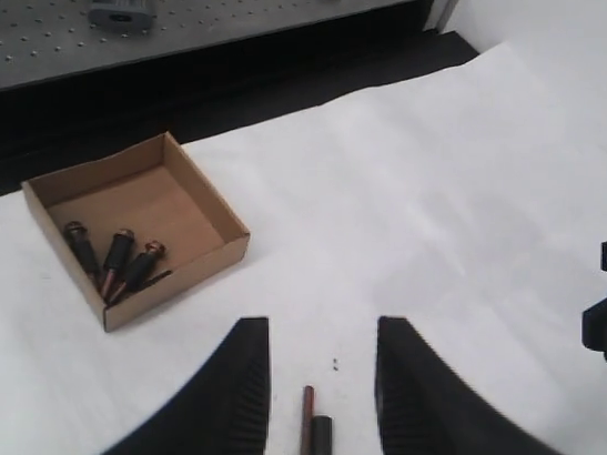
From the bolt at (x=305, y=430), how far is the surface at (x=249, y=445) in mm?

408 millimetres.

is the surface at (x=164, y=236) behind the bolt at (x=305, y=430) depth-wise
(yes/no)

Yes.

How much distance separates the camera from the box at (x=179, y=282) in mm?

507 millimetres.

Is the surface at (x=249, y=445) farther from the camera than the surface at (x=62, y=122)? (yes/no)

No.

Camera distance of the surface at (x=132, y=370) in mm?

481 millimetres.

